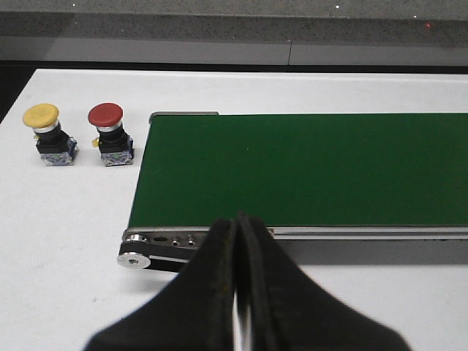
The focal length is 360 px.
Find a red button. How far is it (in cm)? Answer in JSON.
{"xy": [104, 115], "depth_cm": 40.7}
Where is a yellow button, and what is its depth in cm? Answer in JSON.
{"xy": [41, 115], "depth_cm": 40.5}
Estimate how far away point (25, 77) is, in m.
0.582
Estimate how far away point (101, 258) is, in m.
0.371
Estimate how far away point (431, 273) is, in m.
0.363
